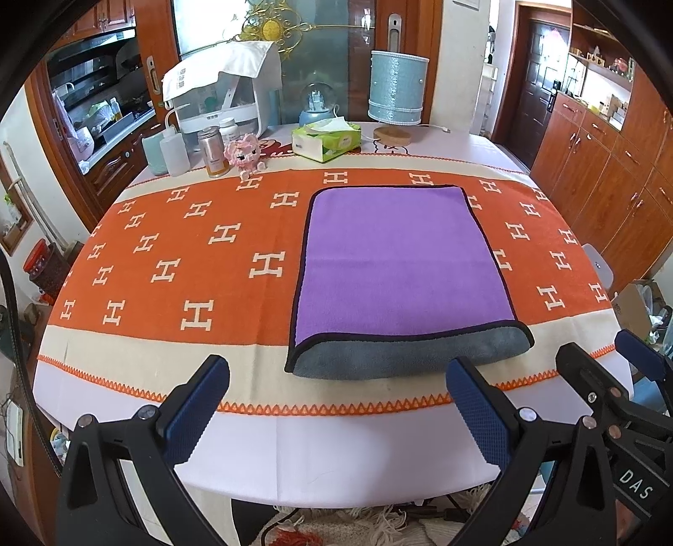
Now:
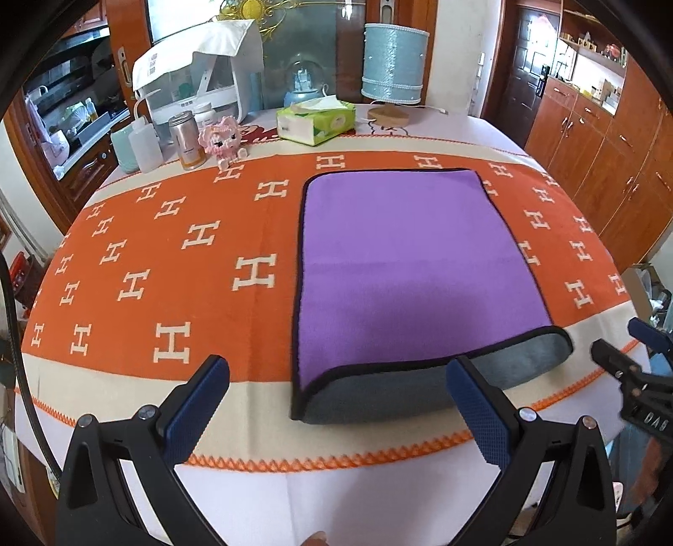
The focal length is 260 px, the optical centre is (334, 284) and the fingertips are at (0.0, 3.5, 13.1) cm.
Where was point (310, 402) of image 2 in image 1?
[298, 359]
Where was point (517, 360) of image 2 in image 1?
[476, 344]
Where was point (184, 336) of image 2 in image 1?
[207, 310]
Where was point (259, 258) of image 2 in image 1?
[271, 254]
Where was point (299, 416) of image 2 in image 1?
[290, 369]
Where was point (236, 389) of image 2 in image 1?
[246, 350]
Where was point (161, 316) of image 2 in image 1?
[189, 295]
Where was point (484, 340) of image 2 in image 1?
[450, 325]
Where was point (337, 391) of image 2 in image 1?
[321, 350]
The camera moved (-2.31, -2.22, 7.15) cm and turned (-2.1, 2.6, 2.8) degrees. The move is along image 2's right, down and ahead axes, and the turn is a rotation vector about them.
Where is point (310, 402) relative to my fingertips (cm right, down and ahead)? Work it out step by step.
In image 1: (298, 359)
Lens distortion: too large to triangulate
Depth ~ 17.4 cm
Right of the camera ~ -1.8 cm
Down from the camera ~ 8.6 cm
From the fingertips = (right, down, depth) - fingertips = (-1.8, 8.6, 17.4) - (0.0, 3.5, 13.1) = (-1.8, 5.1, 4.3) cm
Would closing now pinch that exact spot? no
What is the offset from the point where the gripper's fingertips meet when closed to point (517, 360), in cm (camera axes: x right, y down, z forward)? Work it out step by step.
In image 1: (476, 344)
Lens distortion: too large to triangulate
Depth ~ 19.5 cm
Right of the camera ~ 17.5 cm
Down from the camera ~ 7.2 cm
From the fingertips = (right, down, depth) - fingertips = (17.5, 7.2, 19.5) - (0.0, 3.5, 13.1) = (17.5, 3.7, 6.4) cm
Would closing now pinch that exact spot? no
